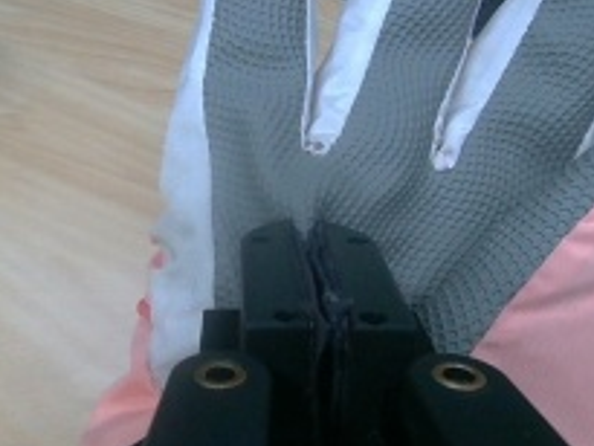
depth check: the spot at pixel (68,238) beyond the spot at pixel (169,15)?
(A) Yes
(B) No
B
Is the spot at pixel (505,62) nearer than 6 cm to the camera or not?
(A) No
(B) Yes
A
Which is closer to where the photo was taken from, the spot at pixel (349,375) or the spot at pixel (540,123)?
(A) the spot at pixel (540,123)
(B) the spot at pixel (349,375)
B
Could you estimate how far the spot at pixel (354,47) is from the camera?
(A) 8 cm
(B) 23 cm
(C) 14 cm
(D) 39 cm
C
